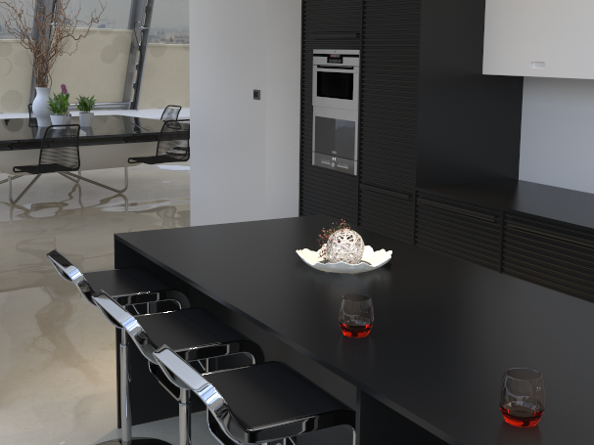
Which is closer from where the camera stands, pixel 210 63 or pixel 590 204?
pixel 590 204

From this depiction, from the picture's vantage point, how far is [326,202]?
602 centimetres

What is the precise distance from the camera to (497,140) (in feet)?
17.5

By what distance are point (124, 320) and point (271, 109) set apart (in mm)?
3737

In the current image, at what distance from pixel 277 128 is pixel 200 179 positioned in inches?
54.0

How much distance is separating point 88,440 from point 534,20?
3168 mm

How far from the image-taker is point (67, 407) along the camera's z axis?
13.4 feet

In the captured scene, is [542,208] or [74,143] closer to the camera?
[542,208]

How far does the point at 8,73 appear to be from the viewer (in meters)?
12.0

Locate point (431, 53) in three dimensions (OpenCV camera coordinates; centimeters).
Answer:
(78, -98, 497)

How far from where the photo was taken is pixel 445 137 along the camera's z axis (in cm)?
513

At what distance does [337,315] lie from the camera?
2.57 m

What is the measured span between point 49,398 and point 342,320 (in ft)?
7.47

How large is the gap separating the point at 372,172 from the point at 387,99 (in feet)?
1.61

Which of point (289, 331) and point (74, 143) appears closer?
point (289, 331)

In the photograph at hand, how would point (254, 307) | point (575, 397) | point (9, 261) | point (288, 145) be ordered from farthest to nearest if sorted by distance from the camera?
point (9, 261) > point (288, 145) > point (254, 307) > point (575, 397)

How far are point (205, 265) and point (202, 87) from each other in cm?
420

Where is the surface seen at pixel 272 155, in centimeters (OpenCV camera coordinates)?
(-17, -48, 619)

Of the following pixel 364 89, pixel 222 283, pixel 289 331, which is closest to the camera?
pixel 289 331

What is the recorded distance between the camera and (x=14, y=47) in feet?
38.9

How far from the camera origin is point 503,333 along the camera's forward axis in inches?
94.9

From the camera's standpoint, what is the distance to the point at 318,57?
5933 millimetres

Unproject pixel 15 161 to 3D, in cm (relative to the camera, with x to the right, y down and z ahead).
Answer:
(-281, -61, 884)
